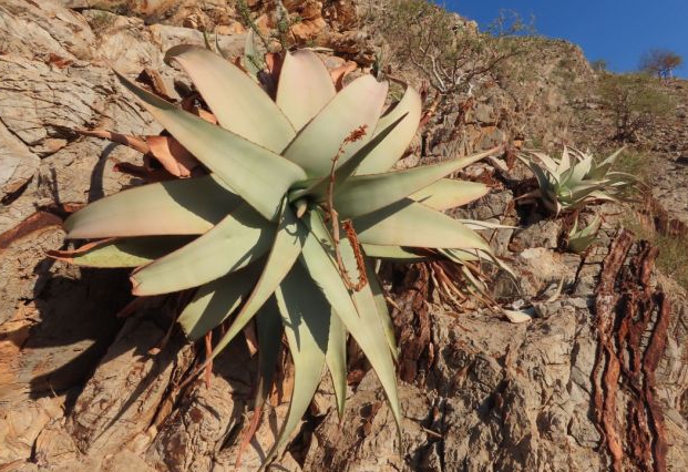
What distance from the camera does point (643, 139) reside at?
9930 millimetres

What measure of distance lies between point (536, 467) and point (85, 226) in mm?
1776

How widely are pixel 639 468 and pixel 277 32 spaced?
6.75 meters

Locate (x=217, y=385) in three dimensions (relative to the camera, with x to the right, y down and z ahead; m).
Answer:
(-0.53, 0.63, 1.72)

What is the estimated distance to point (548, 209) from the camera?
306 centimetres

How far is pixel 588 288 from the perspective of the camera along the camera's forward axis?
2281 millimetres

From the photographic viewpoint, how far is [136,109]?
2.17 m

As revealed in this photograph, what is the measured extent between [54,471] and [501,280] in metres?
2.34

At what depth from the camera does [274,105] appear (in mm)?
1485

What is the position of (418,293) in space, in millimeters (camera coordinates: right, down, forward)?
(386, 295, 2066)

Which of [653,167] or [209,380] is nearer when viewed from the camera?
[209,380]

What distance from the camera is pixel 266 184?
4.46 ft

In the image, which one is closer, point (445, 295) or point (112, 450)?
point (112, 450)

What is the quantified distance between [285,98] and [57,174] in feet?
3.74

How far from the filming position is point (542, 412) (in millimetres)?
1653

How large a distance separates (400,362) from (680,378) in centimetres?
156

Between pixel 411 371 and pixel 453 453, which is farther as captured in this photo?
pixel 411 371

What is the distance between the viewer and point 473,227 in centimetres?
214

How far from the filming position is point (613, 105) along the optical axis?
1172cm

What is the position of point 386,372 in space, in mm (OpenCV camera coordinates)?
(148, 477, 1398)

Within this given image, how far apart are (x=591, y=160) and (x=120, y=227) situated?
390cm

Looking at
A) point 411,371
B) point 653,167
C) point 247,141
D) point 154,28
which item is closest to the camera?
point 247,141

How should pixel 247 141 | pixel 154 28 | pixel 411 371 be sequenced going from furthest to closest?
pixel 154 28, pixel 411 371, pixel 247 141
